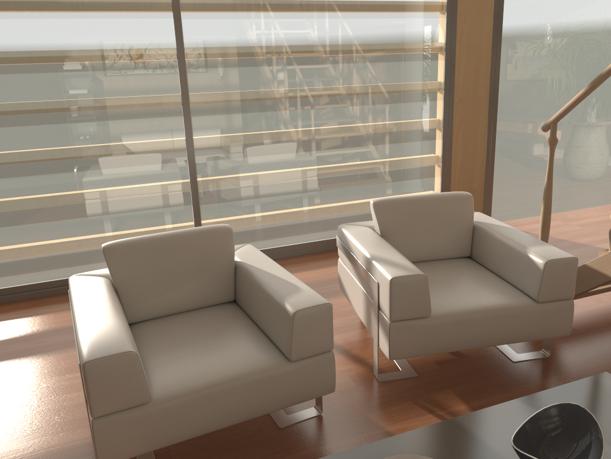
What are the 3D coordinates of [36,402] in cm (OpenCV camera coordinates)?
(-124, 80, 244)

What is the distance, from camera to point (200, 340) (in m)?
2.10

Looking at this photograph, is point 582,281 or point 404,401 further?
point 582,281

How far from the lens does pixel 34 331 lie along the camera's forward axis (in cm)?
315

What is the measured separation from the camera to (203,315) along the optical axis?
7.63 feet

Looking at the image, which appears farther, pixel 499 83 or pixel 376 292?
pixel 499 83

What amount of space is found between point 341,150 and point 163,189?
55.1 inches

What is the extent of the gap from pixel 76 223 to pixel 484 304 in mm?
2719

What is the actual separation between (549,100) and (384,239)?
2960mm

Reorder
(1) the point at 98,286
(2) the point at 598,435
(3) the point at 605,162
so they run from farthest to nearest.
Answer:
(3) the point at 605,162 > (1) the point at 98,286 > (2) the point at 598,435

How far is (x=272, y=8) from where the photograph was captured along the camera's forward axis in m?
3.72

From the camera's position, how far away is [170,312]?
7.70ft

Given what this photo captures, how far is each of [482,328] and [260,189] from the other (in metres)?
2.16

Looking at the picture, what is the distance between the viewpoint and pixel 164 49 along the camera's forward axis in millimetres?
3565

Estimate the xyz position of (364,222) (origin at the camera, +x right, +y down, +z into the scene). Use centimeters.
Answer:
(34, -4, 301)

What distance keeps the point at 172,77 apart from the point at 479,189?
2813 millimetres

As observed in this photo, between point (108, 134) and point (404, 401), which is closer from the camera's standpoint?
point (404, 401)

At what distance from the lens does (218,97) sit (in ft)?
12.3

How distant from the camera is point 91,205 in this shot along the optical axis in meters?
3.64

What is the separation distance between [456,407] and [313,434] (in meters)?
0.63

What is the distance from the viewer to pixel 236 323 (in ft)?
7.35

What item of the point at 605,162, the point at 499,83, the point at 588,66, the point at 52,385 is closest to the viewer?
the point at 52,385

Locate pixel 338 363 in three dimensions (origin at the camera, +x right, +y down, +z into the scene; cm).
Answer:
(16, 67, 266)
